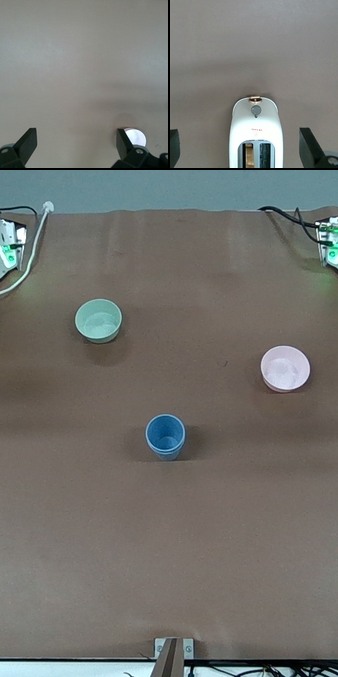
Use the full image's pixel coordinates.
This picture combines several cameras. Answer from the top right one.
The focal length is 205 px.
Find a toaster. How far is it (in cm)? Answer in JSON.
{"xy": [256, 141], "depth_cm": 48.7}
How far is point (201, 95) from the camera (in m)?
0.63
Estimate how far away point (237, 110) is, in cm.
55.9
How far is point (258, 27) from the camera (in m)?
0.60
